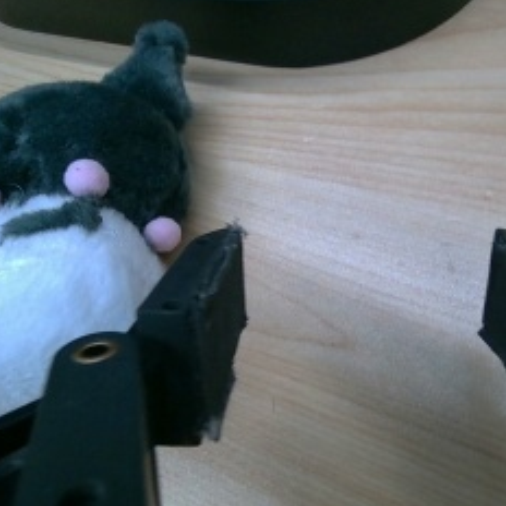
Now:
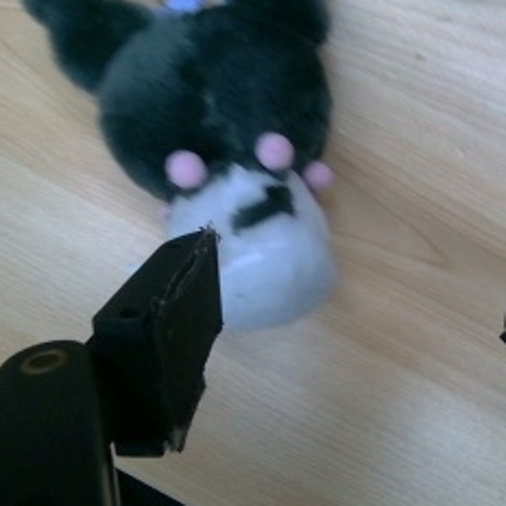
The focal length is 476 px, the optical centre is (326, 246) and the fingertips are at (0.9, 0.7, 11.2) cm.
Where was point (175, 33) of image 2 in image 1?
[9, 98]
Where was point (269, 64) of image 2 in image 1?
[96, 109]
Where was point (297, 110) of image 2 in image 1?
[129, 153]
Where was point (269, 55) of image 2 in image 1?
[99, 104]
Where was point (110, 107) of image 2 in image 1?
out of view
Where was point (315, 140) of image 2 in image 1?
[153, 189]
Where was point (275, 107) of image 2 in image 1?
[97, 142]
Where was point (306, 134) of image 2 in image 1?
[139, 177]
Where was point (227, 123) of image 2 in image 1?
[37, 155]
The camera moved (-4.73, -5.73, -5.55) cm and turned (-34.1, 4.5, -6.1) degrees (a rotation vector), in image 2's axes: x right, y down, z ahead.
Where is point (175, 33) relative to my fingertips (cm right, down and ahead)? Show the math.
In image 1: (9, 98)
Lens distortion: small
Corrected for the turn = (9, 98) rotated by (34.1, -4.5, 6.1) degrees = (-217, -464)
Disparity in y = -464 - 33 = -497 px
Pixels from centre = -464 - 246 = -710 px
Depth = (focal length * move down - pixels from centre * move ahead) / disparity = (476 * (-5.73) - (-710) * (-5.55)) / (-497) = (-2727.48 - 3940.5) / (-497) = -6667.98 / (-497) = 13.4 cm
Right of the camera = (x - centre x) * depth / focal length = (175 - 326) * 13.4 / 476 = -4.3 cm
Down from the camera = (y - centre y) * depth / focal length = (33 - 246) * 13.4 / 476 = -6.0 cm
From the fingertips = (right, down, depth) - fingertips = (-4.3, -6.0, 13.4) - (0.9, 0.7, 11.2) = (-5.2, -6.7, 2.2) cm
Between the fingers? no
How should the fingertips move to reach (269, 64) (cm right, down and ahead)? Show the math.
In image 1: (96, 109)
Lens distortion: small
Corrected for the turn = (96, 109) rotated by (34.1, -4.5, 6.1) degrees = (-51, -402)
Disparity in y = -402 - 64 = -466 px
Pixels from centre = -402 - 246 = -648 px
Depth = (focal length * move down - pixels from centre * move ahead) / disparity = (476 * (-5.73) - (-648) * (-5.55)) / (-466) = (-2727.48 - 3596.4) / (-466) = -6323.88 / (-466) = 13.6 cm
Right of the camera = (x - centre x) * depth / focal length = (269 - 326) * 13.6 / 476 = -1.6 cm
Down from the camera = (y - centre y) * depth / focal length = (64 - 246) * 13.6 / 476 = -5.2 cm
From the fingertips = (right, down, depth) - fingertips = (-1.6, -5.2, 13.6) - (0.9, 0.7, 11.2) = (-2.5, -5.9, 2.4) cm
Between the fingers? no
